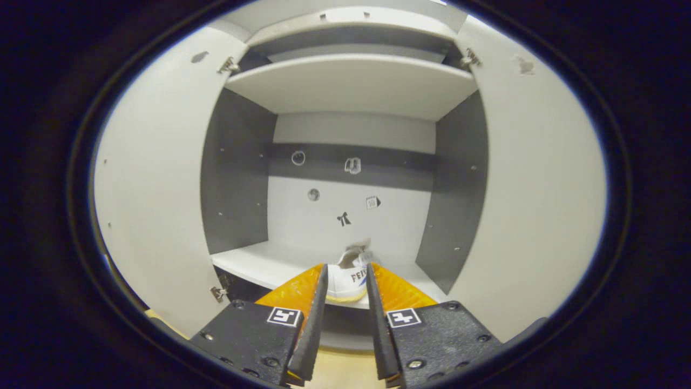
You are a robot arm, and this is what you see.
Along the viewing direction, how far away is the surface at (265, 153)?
468mm
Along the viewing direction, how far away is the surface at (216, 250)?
287mm
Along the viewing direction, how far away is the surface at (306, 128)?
474mm
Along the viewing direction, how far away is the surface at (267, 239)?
527mm
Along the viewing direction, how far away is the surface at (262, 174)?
472mm
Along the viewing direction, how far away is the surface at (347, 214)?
486mm
